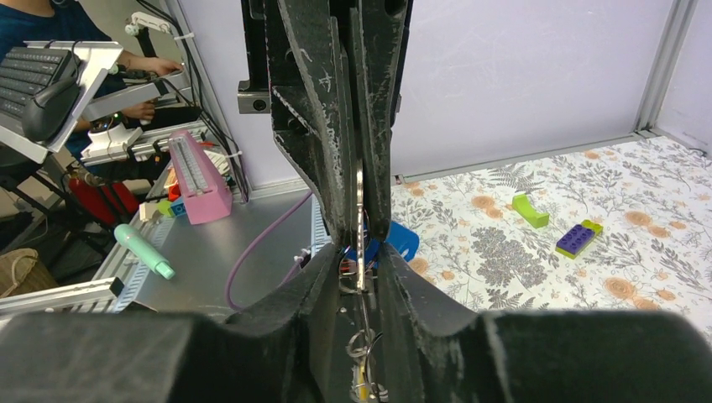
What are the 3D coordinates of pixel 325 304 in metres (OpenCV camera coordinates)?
(-0.009, 0.026, 0.095)

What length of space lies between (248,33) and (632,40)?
0.965 metres

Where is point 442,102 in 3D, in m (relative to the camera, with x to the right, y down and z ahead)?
(0.192, -0.241, 0.844)

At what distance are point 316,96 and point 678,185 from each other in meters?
0.854

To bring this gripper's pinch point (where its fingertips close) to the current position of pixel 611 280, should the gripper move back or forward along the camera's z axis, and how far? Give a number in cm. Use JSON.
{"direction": "forward", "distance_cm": 39.8}

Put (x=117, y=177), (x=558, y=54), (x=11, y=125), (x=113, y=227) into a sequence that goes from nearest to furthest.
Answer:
(x=11, y=125) → (x=558, y=54) → (x=117, y=177) → (x=113, y=227)

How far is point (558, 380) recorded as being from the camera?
1.16 inches

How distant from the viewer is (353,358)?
0.505 metres

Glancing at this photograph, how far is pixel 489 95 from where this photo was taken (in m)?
0.846

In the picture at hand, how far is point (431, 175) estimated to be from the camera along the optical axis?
86.8 cm

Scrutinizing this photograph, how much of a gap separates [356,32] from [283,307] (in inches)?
3.64

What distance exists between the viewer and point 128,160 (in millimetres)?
1277

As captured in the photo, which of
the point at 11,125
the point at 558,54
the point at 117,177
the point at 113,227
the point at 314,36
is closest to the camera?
the point at 314,36

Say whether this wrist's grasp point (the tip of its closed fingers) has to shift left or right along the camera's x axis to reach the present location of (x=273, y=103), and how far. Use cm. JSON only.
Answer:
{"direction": "left", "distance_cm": 3.8}

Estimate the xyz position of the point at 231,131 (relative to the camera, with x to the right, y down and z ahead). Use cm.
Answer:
(-29.4, -17.1, 83.1)

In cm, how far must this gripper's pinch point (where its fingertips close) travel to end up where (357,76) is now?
6.7

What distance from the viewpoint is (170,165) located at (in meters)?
1.082

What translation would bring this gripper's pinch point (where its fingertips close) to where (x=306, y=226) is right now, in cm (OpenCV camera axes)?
(-11.3, 2.5, 62.2)

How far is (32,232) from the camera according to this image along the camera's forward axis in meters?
2.175

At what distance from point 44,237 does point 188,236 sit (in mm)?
2132

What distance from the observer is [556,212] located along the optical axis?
0.684 metres

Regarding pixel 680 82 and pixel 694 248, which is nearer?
pixel 694 248

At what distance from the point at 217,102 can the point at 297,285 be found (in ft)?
2.578

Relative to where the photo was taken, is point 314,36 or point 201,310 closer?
point 314,36

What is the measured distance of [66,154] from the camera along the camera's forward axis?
87.66 inches

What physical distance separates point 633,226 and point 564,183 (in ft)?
0.519
